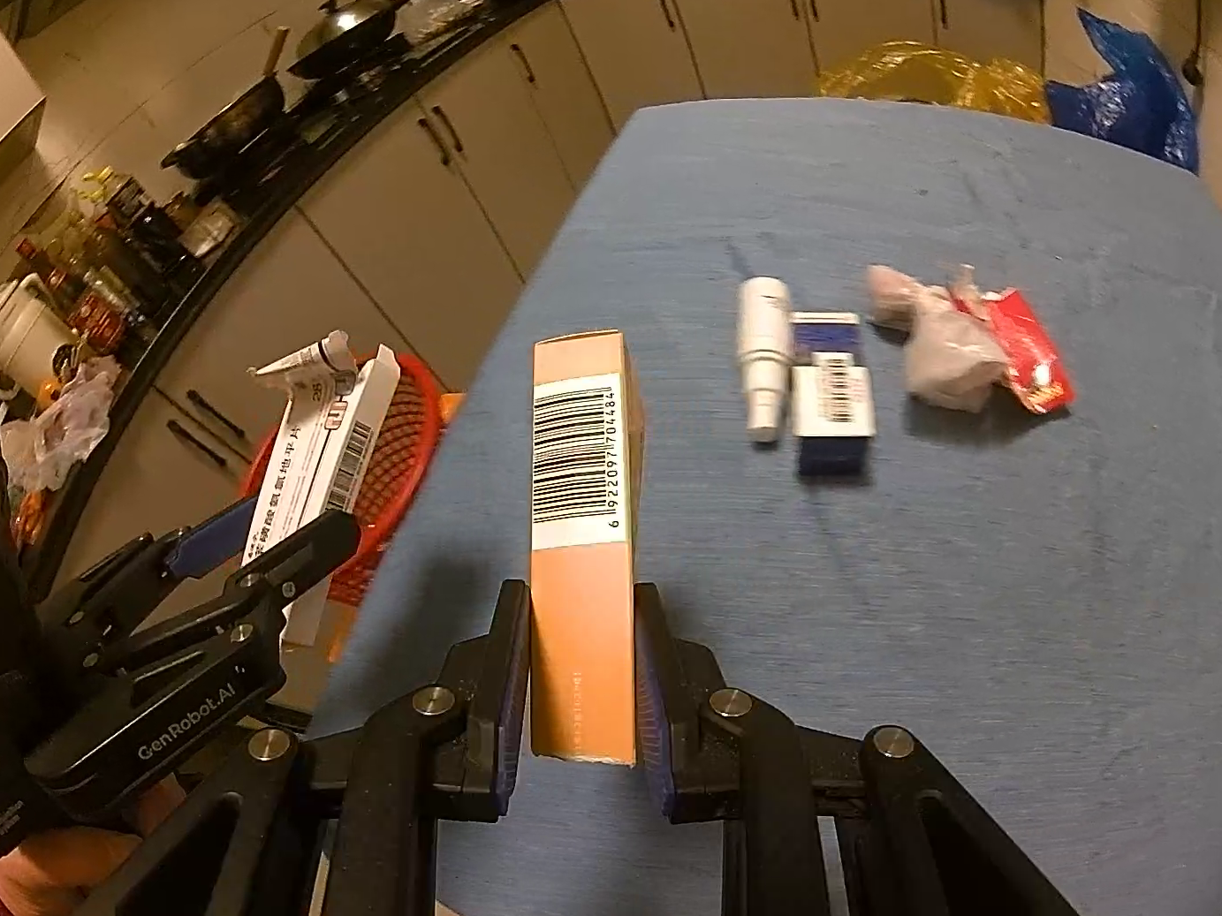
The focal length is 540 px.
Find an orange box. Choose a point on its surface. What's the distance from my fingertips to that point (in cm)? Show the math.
Where the fingertips would meet: pixel (573, 606), depth ~ 12.9 cm
Orange box: pixel (589, 418), depth ~ 12.9 cm
Ahead = object depth - fingertip depth = 12.9 - 12.9 = 0.0 cm
Right of the fingertips ~ 0.4 cm
Down from the fingertips ~ -4.6 cm
Distance = sqrt(ahead**2 + right**2 + down**2) = sqrt(0.0**2 + 0.4**2 + (-4.6)**2) = 4.6 cm
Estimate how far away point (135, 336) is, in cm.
67.2
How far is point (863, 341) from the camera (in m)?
0.275
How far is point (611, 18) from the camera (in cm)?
124.0
